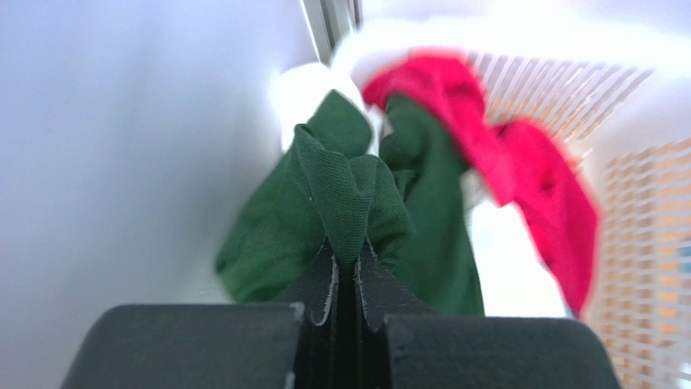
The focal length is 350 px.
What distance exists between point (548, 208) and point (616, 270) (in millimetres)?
89

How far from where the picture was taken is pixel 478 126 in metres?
0.228

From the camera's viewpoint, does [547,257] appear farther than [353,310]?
Yes

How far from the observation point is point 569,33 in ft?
0.758

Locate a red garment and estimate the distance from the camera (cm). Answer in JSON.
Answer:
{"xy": [527, 162], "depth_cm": 26.1}

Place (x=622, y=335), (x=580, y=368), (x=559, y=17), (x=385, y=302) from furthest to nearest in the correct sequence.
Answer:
(x=622, y=335), (x=559, y=17), (x=385, y=302), (x=580, y=368)

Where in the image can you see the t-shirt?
[340, 186]

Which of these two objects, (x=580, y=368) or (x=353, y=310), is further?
(x=353, y=310)

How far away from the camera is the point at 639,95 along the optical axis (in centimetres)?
25.0

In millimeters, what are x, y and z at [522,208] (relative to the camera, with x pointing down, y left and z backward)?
(7, -115, -233)

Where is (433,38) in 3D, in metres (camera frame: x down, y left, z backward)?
(-0.109, -0.057, -0.239)

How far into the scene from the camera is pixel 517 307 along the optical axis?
189 millimetres

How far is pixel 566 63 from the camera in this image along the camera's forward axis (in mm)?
240

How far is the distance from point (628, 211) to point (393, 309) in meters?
0.281

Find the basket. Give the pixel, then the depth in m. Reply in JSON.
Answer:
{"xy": [641, 186], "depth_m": 0.261}

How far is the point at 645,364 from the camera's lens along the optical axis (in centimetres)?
23.8

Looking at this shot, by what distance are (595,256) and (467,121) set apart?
0.141m

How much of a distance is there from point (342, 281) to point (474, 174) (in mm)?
155

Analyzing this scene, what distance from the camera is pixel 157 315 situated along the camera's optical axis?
1.33 inches

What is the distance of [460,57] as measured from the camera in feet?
0.789
